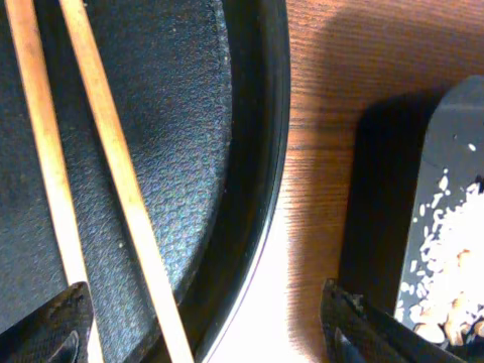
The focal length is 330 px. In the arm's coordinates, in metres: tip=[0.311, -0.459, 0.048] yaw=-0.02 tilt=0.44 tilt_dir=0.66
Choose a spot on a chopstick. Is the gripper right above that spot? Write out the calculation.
Chopstick: at (29, 70)
Spot straight below the gripper: (166, 240)
Gap right in the image ≈ -0.046 m
Gap up in the image ≈ 0.066 m
Image right, in the arm's axes = (cos(yaw), sin(yaw)) = (cos(-0.02), sin(-0.02)) = (1.000, -0.020)
Image up, in the arm's axes = (-sin(yaw), cos(yaw)) = (0.020, 1.000)
Move = gap right × image right + gap up × image up = -0.046 × (1.000, -0.020) + 0.066 × (0.020, 1.000) = (-0.045, 0.067) m
Goal = tip + move = (0.311, -0.459) + (-0.045, 0.067) = (0.266, -0.392) m
Distance to move = √((-0.045)² + 0.067²) = 0.081 m
Lined up (within 0.02 m)? 0.081 ≥ 0.02, so no
